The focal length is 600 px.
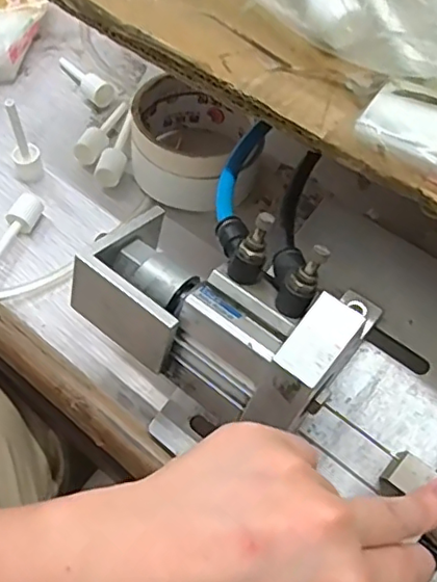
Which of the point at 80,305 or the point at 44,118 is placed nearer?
the point at 80,305

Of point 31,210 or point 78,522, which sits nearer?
point 78,522

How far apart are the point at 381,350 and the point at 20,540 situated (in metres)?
0.20

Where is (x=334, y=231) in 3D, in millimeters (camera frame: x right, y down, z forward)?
(62, -32, 333)

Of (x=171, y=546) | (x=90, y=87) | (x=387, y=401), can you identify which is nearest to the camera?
(x=171, y=546)

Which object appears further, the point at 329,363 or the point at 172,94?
the point at 172,94

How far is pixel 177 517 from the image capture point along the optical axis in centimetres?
18.9

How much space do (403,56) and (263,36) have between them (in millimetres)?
66

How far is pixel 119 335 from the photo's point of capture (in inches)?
11.28

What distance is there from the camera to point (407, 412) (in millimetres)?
298

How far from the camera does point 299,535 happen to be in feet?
0.59

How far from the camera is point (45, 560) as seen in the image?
18.4cm

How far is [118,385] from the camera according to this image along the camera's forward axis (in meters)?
0.34

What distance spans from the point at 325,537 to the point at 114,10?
10.05 inches

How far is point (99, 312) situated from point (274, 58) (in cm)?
14.1

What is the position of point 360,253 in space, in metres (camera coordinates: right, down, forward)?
(0.074, -0.020, 0.328)

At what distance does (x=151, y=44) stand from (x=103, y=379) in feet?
0.60

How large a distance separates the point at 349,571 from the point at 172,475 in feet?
0.20

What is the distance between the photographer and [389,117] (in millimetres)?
245

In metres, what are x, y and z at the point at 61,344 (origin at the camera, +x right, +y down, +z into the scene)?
(-0.097, 0.033, 0.360)

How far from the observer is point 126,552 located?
18.3 cm

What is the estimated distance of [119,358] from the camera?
35.2cm

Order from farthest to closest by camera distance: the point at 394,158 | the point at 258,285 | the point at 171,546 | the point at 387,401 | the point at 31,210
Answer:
the point at 31,210, the point at 387,401, the point at 258,285, the point at 394,158, the point at 171,546
